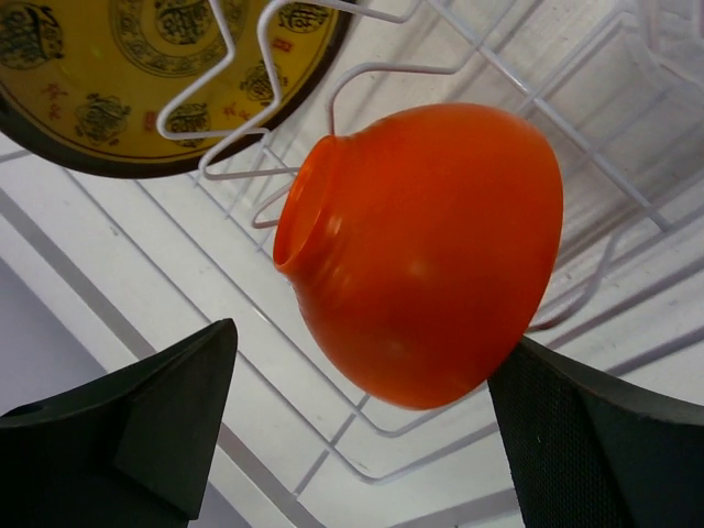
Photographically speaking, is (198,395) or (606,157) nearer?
(198,395)

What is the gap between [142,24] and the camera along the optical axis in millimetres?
159

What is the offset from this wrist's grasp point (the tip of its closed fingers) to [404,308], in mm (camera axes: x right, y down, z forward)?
(12, -9, -48)

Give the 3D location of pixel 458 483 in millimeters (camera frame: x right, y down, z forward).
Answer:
(69, 151, 306)

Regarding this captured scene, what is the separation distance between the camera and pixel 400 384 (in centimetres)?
11.4

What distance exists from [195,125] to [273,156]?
0.171 ft

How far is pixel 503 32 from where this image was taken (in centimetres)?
17.6

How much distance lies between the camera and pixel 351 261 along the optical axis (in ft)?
0.34

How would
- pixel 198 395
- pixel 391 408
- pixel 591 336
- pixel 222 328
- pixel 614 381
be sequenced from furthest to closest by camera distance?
1. pixel 391 408
2. pixel 591 336
3. pixel 222 328
4. pixel 198 395
5. pixel 614 381

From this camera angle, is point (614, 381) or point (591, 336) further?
point (591, 336)

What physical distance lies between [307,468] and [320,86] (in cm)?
32.7

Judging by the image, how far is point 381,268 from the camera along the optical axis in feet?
0.33

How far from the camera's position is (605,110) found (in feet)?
0.56

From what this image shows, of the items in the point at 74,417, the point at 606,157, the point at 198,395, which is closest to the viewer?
the point at 74,417

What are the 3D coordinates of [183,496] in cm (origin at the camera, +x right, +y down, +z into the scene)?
(-4.4, 5.6, 10.5)

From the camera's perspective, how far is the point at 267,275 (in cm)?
30.8

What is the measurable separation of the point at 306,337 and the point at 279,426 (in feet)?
0.39

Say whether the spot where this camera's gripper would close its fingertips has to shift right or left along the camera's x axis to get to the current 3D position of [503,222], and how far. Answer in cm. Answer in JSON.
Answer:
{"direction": "right", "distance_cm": 3.4}

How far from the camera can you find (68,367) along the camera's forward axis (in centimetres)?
54.6

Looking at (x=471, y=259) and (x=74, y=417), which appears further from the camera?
(x=471, y=259)

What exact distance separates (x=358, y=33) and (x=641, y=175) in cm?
14.1

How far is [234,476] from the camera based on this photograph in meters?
0.48

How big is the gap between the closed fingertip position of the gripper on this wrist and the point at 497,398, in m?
0.05

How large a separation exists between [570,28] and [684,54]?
40mm

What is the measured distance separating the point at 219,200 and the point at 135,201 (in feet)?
0.31

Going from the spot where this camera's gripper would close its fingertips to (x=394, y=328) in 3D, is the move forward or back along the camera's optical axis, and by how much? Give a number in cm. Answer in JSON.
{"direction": "back", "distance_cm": 4.5}

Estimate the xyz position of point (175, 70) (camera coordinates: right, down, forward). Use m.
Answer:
(-0.079, -0.086, 0.184)
